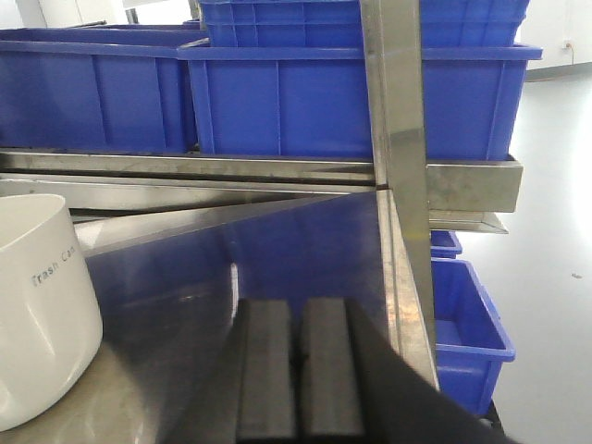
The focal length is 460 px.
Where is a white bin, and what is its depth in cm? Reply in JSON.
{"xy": [37, 305], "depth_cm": 28.0}
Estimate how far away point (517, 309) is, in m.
1.550
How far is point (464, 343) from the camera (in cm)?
118.3
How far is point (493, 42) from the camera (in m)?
0.565
